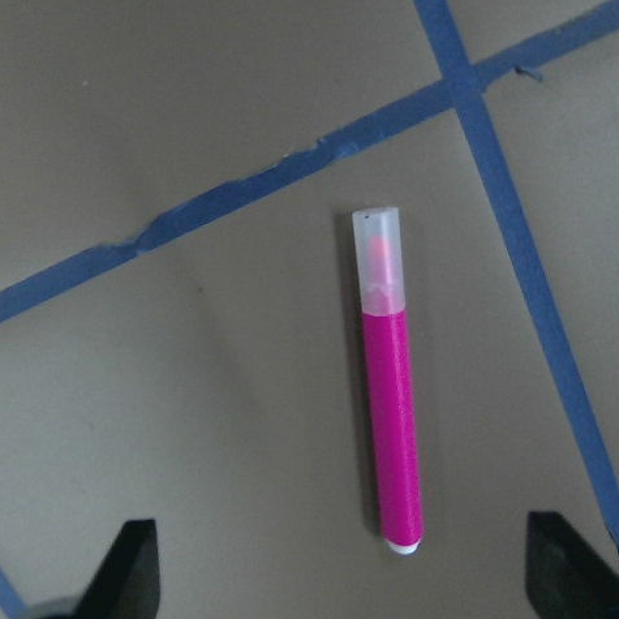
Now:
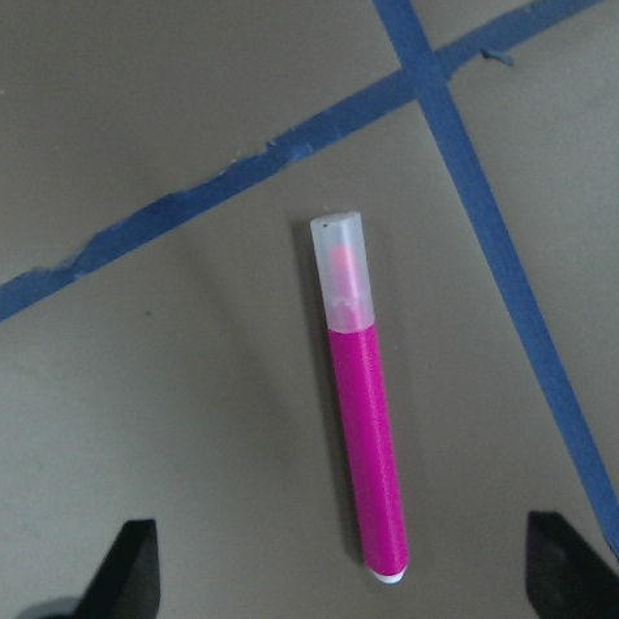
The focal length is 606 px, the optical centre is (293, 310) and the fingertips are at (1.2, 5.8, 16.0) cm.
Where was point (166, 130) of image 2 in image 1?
[227, 125]
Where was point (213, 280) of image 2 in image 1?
[260, 263]
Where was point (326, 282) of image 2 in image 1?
[363, 268]
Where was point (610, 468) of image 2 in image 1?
[614, 459]
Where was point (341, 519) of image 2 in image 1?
[361, 491]
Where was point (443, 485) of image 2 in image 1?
[459, 465]
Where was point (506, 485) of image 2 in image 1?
[516, 469]
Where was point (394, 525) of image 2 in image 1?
[411, 498]
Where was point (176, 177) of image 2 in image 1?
[234, 168]
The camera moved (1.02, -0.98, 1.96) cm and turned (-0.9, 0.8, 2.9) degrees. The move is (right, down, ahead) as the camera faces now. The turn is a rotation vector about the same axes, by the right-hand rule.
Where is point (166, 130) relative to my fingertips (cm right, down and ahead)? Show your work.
Same point in image 1: (227, 125)
Lens distortion: small
Corrected for the turn = (227, 125) rotated by (0.9, -0.8, -2.9) degrees = (208, 118)
Parallax in x = 208 - 166 = 42 px
Pixels from centre = 208 - 293 = -85 px
Depth = (focal length × move right - pixels from centre × move ahead) / parallax = (606 × 1.02 - (-85) × 1.96) / 42 = (618.12 - (-166.6)) / 42 = 784.72 / 42 = 18.7 cm
Right of the camera = (x - centre x) × depth / focal length = (166 - 293) × 18.7 / 606 = -3.9 cm
Down from the camera = (y - centre y) × depth / focal length = (130 - 310) × 18.7 / 606 = -5.6 cm
From the fingertips = (right, down, depth) - fingertips = (-3.9, -5.6, 18.7) - (1.2, 5.8, 16.0) = (-5.1, -11.4, 2.7) cm
Would the fingertips close on that exact spot? no
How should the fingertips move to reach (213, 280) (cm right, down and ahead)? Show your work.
Same point in image 1: (260, 263)
Lens distortion: small
Corrected for the turn = (260, 263) rotated by (0.9, -0.8, -2.9) degrees = (249, 255)
Parallax in x = 249 - 213 = 36 px
Pixels from centre = 249 - 293 = -44 px
Depth = (focal length × move right - pixels from centre × move ahead) / parallax = (606 × 1.02 - (-44) × 1.96) / 36 = (618.12 - (-86.24)) / 36 = 704.36 / 36 = 19.6 cm
Right of the camera = (x - centre x) × depth / focal length = (213 - 293) × 19.6 / 606 = -2.6 cm
Down from the camera = (y - centre y) × depth / focal length = (280 - 310) × 19.6 / 606 = -1.0 cm
From the fingertips = (right, down, depth) - fingertips = (-2.6, -1.0, 19.6) - (1.2, 5.8, 16.0) = (-3.8, -6.8, 3.6) cm
Would the fingertips close on that exact spot? no
